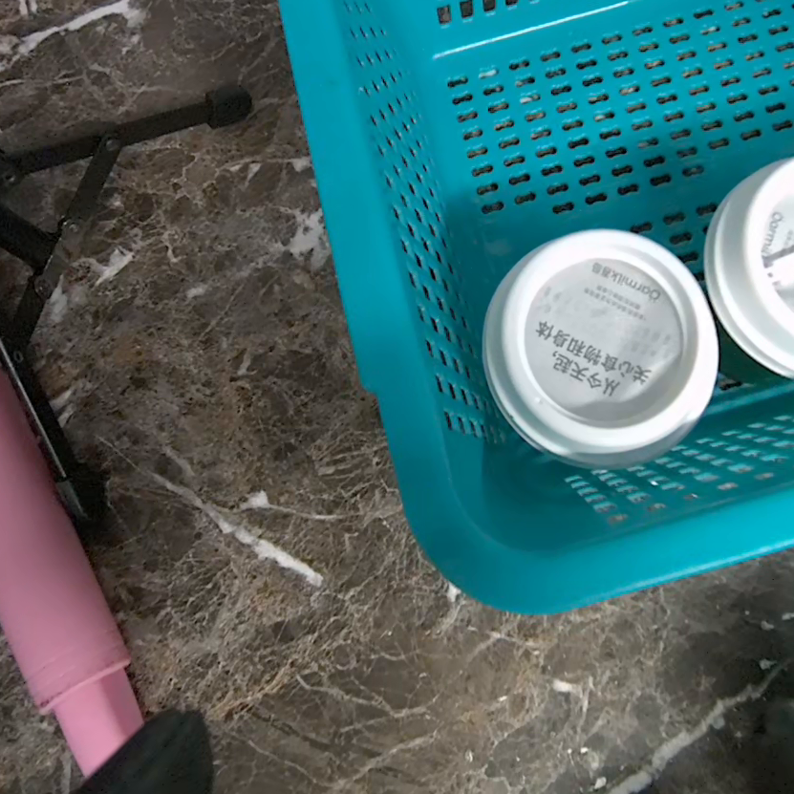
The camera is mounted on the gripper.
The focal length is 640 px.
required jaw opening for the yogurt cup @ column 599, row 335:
7 centimetres.
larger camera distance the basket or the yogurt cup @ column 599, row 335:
The basket.
